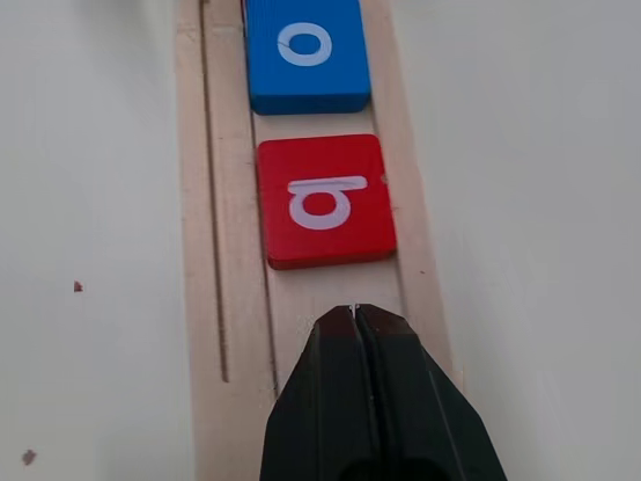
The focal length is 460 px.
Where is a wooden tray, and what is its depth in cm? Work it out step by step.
Location: (251, 313)
Edges: (185, 268), (432, 253)
Apparent span = √((432 − 185)² + (268 − 253)²) = 247 px
Actual span ≈ 6.7 cm
Depth = focal length × actual span / apparent span = 460 × 6.7 / 247 = 12.5 cm
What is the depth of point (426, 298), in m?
0.123
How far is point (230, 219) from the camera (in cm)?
12.4
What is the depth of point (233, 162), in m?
0.128
